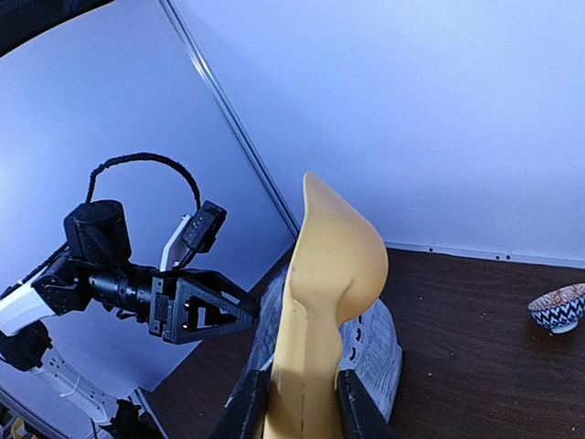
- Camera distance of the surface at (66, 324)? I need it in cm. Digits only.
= 60
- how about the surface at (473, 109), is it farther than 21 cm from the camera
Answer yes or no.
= yes
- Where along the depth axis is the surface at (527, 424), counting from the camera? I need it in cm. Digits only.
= 29
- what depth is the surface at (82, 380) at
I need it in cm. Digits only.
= 44
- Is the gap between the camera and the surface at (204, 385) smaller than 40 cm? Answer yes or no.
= no
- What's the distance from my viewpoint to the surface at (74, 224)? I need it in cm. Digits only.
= 27
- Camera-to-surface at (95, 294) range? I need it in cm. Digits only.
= 30
